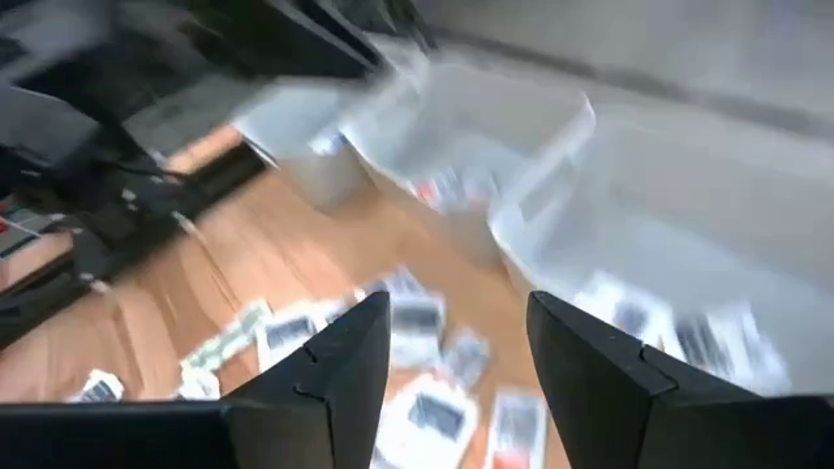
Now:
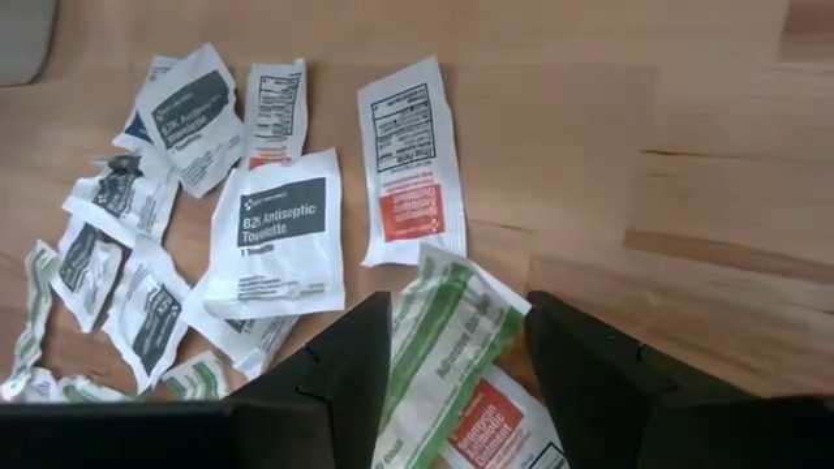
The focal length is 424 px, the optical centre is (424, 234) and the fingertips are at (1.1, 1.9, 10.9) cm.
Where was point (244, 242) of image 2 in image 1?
[411, 419]
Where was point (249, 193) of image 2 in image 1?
[426, 394]
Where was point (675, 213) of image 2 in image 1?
out of view
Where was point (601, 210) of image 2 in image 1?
out of view
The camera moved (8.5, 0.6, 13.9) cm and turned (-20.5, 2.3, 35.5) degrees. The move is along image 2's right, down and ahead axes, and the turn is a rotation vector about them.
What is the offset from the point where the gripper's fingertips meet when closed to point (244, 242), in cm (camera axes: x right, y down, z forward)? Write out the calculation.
In image 1: (411, 419)
Lens distortion: small
Without the rotation = (411, 419) rotated by (20.5, -2.3, -35.5) degrees = (454, 246)
Parallax in x = 454 - 244 = 210 px
Pixels from centre = 454 - 424 = 30 px
Depth = (focal length * move right - pixels from centre * move ahead) / parallax = (424 * 8.5 - 30 * 13.9) / 210 = (3604 - 417) / 210 = 3187 / 210 = 15.2 cm
Right of the camera = (x - centre x) * depth / focal length = (244 - 424) * 15.2 / 424 = -6.5 cm
Down from the camera = (y - centre y) * depth / focal length = (242 - 234) * 15.2 / 424 = 0.3 cm
From the fingertips = (right, down, depth) - fingertips = (-6.5, 0.3, 15.2) - (1.1, 1.9, 10.9) = (-7.6, -1.6, 4.3) cm
Would the fingertips close on that exact spot? no
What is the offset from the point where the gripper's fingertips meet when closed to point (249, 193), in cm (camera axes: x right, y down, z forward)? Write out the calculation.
In image 1: (426, 394)
Lens distortion: small
Without the rotation = (426, 394) rotated by (20.5, -2.3, -35.5) degrees = (453, 221)
Parallax in x = 453 - 249 = 204 px
Pixels from centre = 453 - 424 = 29 px
Depth = (focal length * move right - pixels from centre * move ahead) / parallax = (424 * 8.5 - 29 * 13.9) / 204 = (3604 - 403.1) / 204 = 3200.9 / 204 = 15.7 cm
Right of the camera = (x - centre x) * depth / focal length = (249 - 424) * 15.7 / 424 = -6.5 cm
Down from the camera = (y - centre y) * depth / focal length = (193 - 234) * 15.7 / 424 = -1.5 cm
From the fingertips = (right, down, depth) - fingertips = (-6.5, -1.5, 15.7) - (1.1, 1.9, 10.9) = (-7.6, -3.4, 4.8) cm
Would the fingertips close on that exact spot? no
